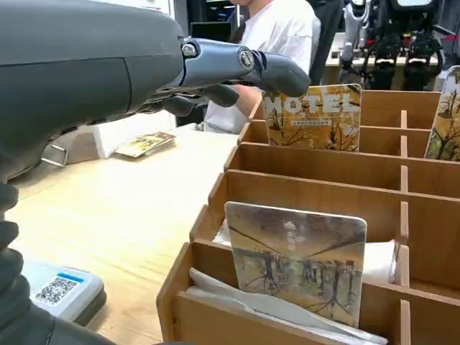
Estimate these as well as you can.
Question: How wide is the card at (297, 247) from the gripper's point of view in cm?
Answer: 5.2 cm.

Question: Straight-line distance, the card at (297, 247) to the QR code at (60, 287) in cm?
Answer: 16.8 cm.

Question: Which is the more faraway one, the QR code at (60, 287) or the card at (297, 247)?
Answer: The QR code.

